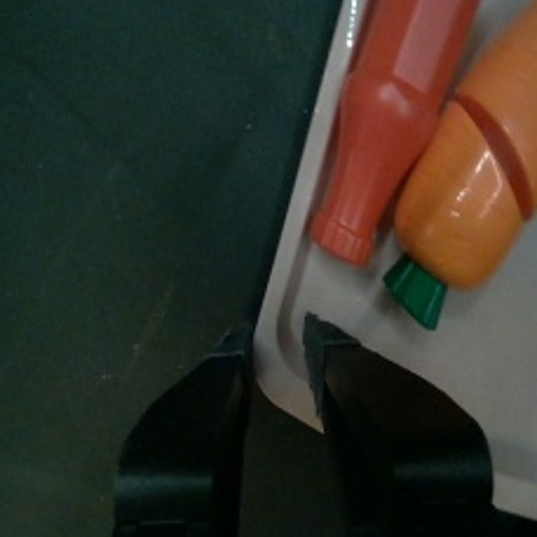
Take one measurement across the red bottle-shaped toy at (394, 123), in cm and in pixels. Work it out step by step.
Actual size ≈ 2.8 cm
Edges: (341, 105), (429, 136)
Apparent size = √((429 − 341)² + (136 − 105)²) = 93 px
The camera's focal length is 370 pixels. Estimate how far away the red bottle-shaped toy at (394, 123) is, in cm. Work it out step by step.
Distance from the camera = focal length × actual size ÷ apparent size = 370 × 2.8 ÷ 93 = 11.1 cm
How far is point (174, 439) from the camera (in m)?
0.076
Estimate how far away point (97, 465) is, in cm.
16.0
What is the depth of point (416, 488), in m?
0.070
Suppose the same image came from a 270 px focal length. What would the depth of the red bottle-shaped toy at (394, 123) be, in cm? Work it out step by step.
Distance from the camera = focal length × actual size ÷ apparent size = 270 × 2.8 ÷ 93 = 8.1 cm
